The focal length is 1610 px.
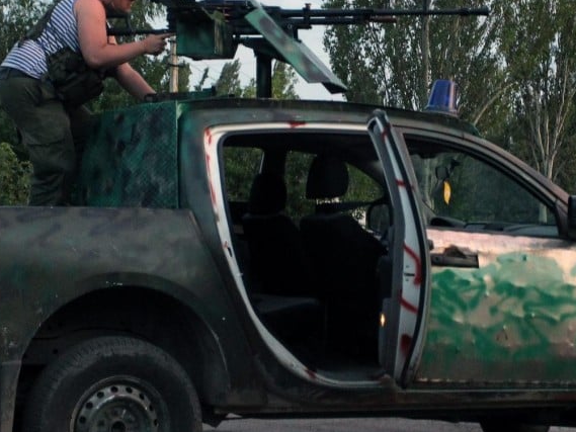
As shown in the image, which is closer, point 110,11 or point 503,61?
point 110,11

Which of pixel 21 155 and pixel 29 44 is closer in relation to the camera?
pixel 29 44

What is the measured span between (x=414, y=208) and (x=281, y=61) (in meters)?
1.56

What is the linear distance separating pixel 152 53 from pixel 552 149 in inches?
1557

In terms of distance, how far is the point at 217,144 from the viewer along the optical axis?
7035 millimetres

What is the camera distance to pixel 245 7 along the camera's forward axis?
7993mm

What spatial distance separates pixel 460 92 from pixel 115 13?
97.9 feet

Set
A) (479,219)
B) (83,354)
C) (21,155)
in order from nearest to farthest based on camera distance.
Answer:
(83,354)
(479,219)
(21,155)

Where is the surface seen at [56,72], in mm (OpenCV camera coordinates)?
(-1103, -684, 7629)

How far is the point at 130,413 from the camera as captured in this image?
6589mm

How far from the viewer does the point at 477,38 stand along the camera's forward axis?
37.3 meters

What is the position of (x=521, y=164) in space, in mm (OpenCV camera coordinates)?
(1132, -250, 7809)

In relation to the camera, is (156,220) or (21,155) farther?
(21,155)

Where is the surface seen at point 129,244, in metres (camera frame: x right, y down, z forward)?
(-0.65, 0.12, 6.60)

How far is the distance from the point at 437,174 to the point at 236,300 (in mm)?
1438

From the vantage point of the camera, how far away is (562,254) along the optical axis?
299 inches

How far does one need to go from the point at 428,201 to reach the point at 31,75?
6.48ft

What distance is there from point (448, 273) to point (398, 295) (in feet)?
1.49

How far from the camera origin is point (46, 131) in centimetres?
756

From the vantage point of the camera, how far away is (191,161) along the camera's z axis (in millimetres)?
6956

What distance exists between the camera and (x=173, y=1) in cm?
786

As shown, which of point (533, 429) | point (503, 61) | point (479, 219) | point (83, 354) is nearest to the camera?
point (83, 354)

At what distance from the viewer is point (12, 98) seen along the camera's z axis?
7650mm
